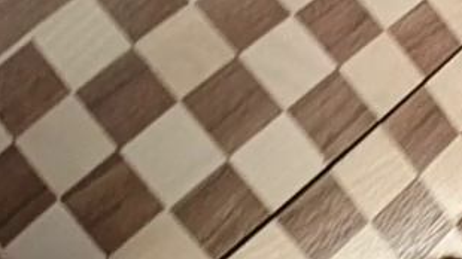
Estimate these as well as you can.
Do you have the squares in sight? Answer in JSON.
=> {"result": true}
